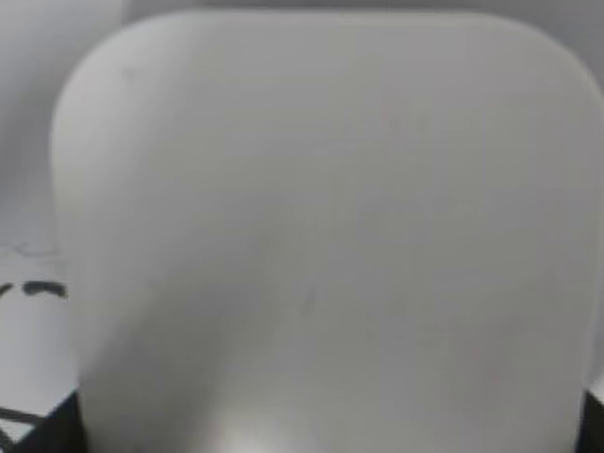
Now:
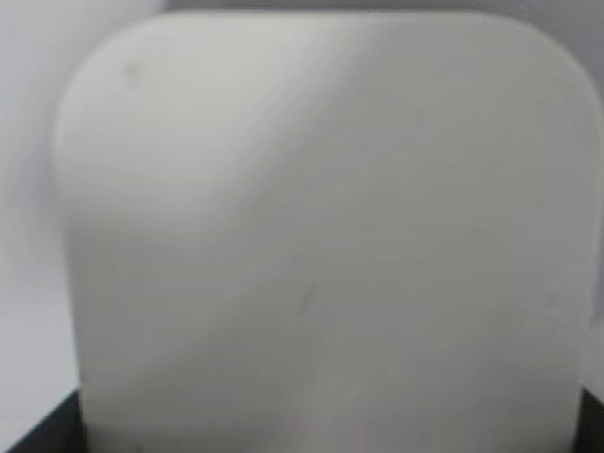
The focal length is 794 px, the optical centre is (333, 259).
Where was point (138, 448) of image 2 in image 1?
moved
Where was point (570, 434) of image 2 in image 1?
on the gripper
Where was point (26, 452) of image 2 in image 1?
on the gripper
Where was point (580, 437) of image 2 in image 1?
on the gripper
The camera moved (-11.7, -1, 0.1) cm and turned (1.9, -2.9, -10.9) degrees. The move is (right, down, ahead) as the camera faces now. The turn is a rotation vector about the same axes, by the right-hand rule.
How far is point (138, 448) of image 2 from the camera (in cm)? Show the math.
Same point in image 1: it moved, so can't triangulate
Estimated depth ≈ 10.0 cm
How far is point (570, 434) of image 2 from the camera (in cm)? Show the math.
Same point in image 1: it moves with the camera, so can't triangulate
Estimated depth ≈ 9.9 cm
